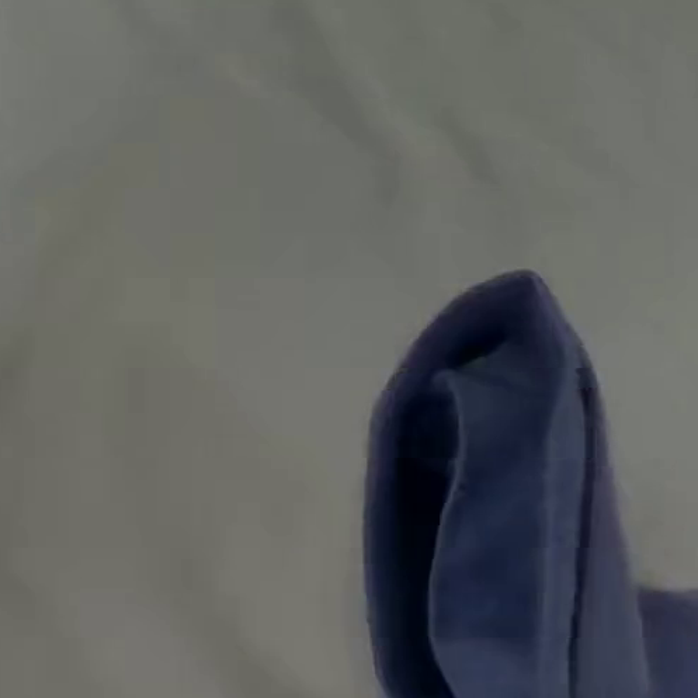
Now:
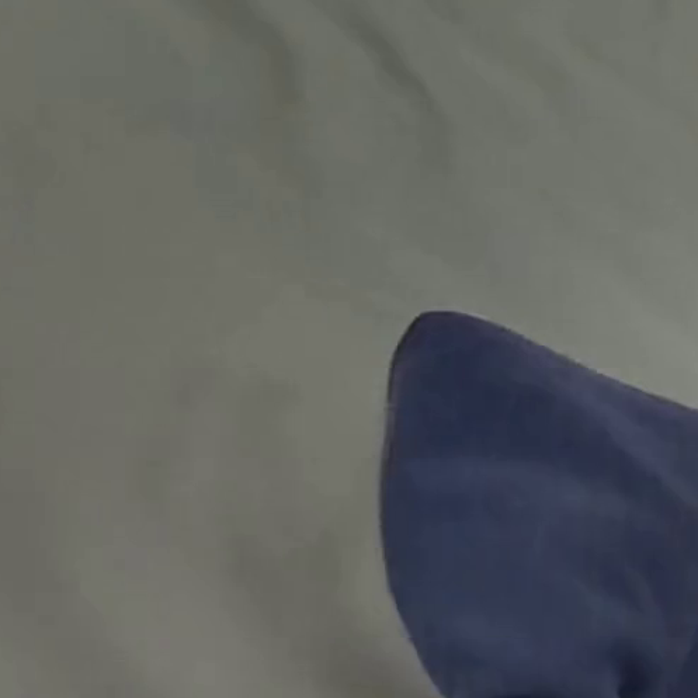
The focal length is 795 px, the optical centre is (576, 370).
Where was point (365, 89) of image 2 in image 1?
[458, 181]
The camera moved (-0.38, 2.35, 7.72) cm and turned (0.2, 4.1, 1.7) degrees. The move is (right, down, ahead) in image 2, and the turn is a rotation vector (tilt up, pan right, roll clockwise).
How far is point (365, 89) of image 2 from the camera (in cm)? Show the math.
In image 1: (458, 181)
Lens distortion: too large to triangulate
Depth by eye ≈ 30.0 cm
